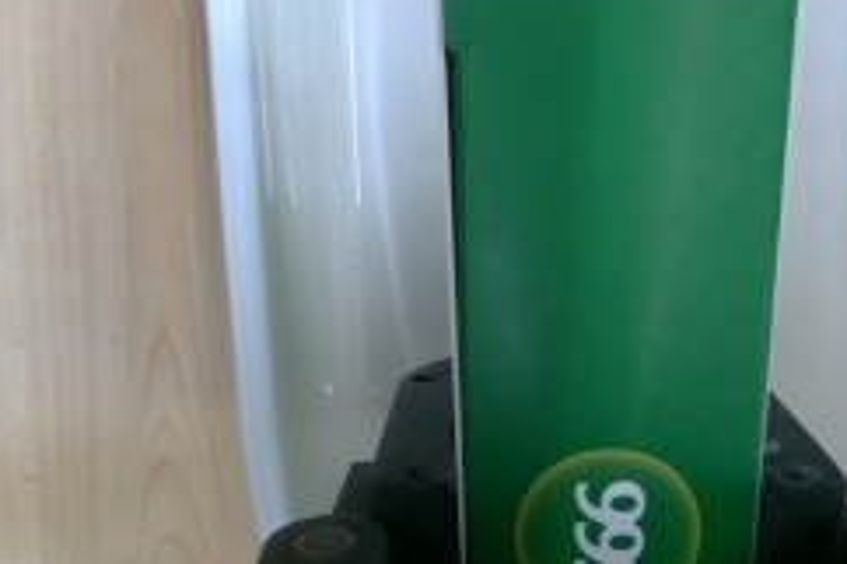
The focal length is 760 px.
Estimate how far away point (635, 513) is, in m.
0.069
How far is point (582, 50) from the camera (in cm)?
6.0
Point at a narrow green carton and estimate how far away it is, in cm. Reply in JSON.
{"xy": [621, 64], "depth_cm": 6.0}
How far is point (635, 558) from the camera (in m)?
0.070
